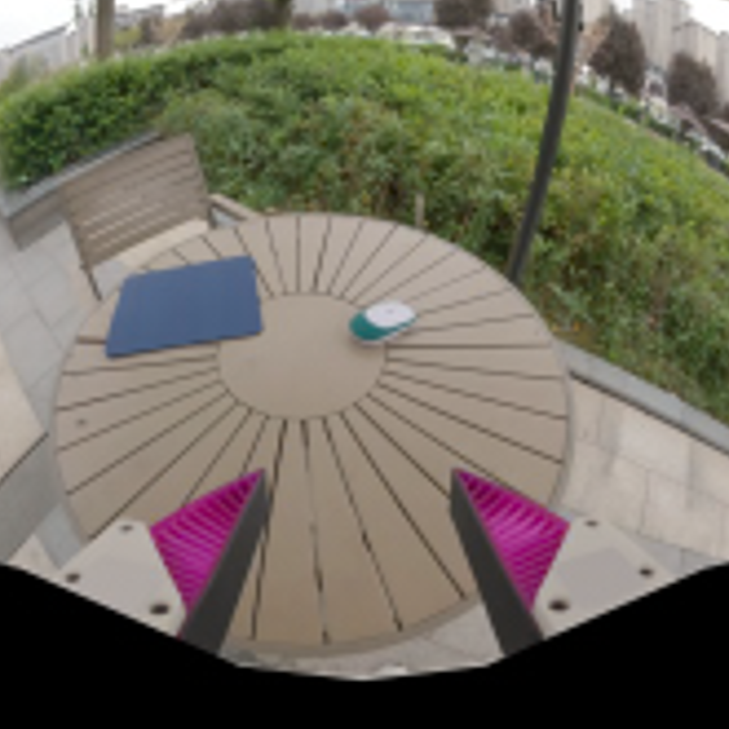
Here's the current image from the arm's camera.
Q1. How far away does the small mouse at x=386, y=320 sit from the point where this was shot?
A1. 539 millimetres

Q2. Is the round wooden worktop at x=311, y=435 in front of the umbrella pole at x=554, y=112, as seen from the camera?
A2. Yes

Q3. Which is nearest the camera out of the surface at x=86, y=117 and the surface at x=382, y=315?
A3. The surface at x=382, y=315

Q4. Depth check: which is nearer the camera, the surface at x=55, y=364 or the surface at x=121, y=373?
A4. The surface at x=121, y=373

Q5. What distance separates the round wooden worktop at x=311, y=435 from the umbrella pole at x=554, y=112?
A5. 893 millimetres

Q6. Roughly how far is the small mouse at x=386, y=320 from the surface at x=382, y=315 in the actual scene?
A6. 11 millimetres

Q7. How much distance lies between the surface at x=121, y=373 and the surface at x=134, y=404, point to point?
A7. 65 millimetres

Q8. What's the camera depth reading for the surface at x=134, y=404?
A8. 444 millimetres

